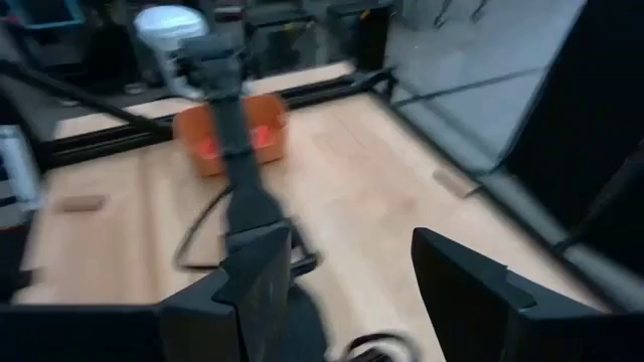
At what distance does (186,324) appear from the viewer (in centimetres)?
4.0

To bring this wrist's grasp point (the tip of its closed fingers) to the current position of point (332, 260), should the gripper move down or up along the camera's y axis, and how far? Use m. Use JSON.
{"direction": "down", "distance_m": 0.098}

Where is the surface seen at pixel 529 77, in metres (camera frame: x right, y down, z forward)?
(1.684, -0.863, 2.640)

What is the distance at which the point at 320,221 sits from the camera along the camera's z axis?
1.780 feet

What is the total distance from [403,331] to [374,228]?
165mm

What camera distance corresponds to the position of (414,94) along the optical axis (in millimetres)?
2489

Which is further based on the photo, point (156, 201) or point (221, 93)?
point (156, 201)

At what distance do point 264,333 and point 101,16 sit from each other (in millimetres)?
3058

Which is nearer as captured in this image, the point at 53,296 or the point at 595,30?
the point at 53,296

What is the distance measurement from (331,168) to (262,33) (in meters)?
1.911

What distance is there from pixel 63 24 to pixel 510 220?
280.6 centimetres

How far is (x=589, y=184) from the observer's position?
3.059 feet

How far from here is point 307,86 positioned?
32.81 inches

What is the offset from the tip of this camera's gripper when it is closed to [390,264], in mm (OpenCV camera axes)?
(89, 103, 374)

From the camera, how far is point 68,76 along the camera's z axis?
94.99 inches

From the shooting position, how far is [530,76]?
8.710ft

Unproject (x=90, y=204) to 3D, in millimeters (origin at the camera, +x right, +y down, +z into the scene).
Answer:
(-410, 37, 565)

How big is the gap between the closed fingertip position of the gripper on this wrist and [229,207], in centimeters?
24.9

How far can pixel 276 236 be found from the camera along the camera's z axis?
0.311ft

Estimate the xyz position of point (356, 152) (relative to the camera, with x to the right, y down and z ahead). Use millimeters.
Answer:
(67, -64, 672)

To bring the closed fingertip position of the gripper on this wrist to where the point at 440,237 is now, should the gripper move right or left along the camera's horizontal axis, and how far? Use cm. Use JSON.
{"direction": "right", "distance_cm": 2.3}

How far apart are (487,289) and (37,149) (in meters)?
0.801

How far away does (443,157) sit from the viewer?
64.3cm

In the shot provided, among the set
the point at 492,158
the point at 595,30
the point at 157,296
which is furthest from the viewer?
the point at 492,158

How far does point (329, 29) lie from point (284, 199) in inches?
91.77

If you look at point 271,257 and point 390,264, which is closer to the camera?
point 271,257

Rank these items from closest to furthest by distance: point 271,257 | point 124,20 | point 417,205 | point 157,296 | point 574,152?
point 271,257
point 157,296
point 417,205
point 574,152
point 124,20
